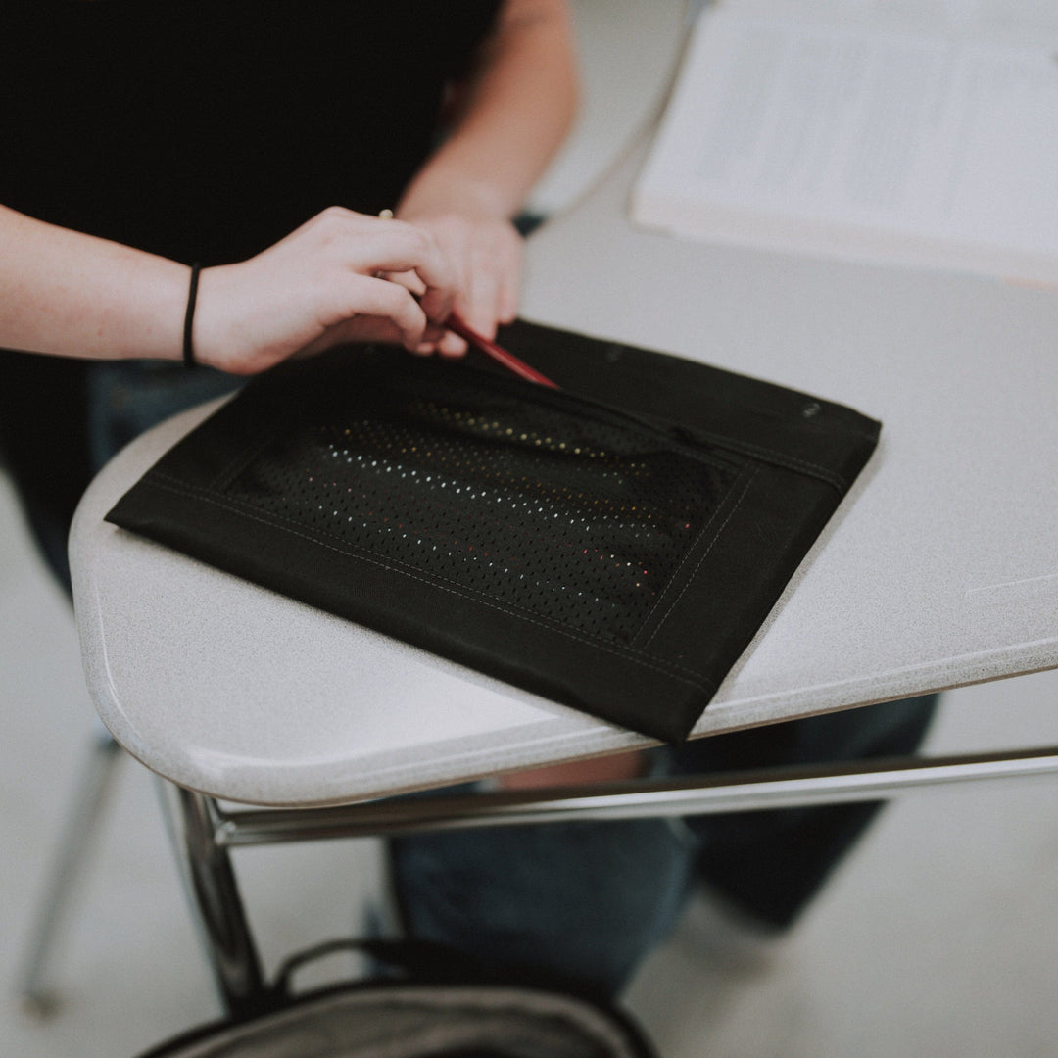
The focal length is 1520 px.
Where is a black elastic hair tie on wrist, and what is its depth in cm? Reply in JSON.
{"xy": [190, 317], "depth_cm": 62.3}
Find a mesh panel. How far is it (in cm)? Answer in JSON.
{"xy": [498, 500], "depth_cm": 59.4}
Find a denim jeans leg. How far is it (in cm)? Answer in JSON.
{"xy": [547, 896], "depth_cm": 91.5}
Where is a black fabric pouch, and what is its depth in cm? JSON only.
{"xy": [519, 506], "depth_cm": 59.1}
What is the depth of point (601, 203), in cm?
76.6
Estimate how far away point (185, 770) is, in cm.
54.5
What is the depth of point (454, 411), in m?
0.63
